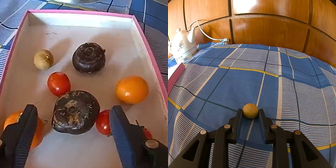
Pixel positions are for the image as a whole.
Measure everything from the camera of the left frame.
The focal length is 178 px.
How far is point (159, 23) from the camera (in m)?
0.34
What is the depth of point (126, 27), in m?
0.30
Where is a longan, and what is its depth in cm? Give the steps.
Pixel: (43, 59)
Edge pixels: (43, 49), (43, 70)
Span in the image = 70 − 49 = 21 px
Physical span ≈ 2.6 cm
Depth = focal length × physical span / span in the image = 178 × 2.6 / 21 = 22.0 cm
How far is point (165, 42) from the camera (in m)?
0.29
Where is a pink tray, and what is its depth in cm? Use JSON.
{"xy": [154, 60], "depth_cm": 22.2}
